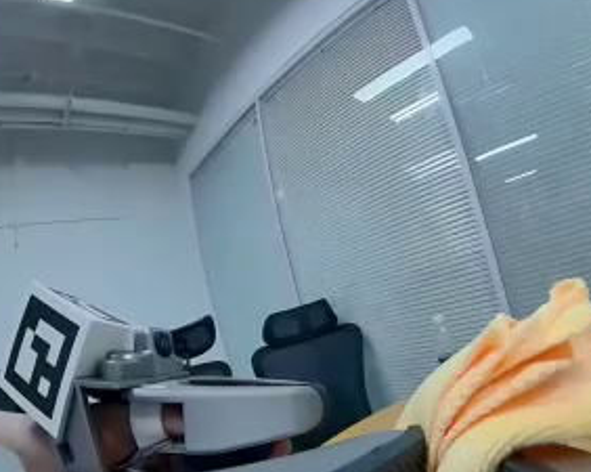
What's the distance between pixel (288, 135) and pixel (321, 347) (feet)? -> approx. 3.7 ft
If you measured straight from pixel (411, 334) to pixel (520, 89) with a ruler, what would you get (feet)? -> approx. 3.4 ft
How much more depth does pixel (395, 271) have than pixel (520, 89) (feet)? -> approx. 1.4 ft
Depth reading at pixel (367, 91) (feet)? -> approx. 4.5 ft
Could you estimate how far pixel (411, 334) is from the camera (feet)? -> approx. 4.0 ft
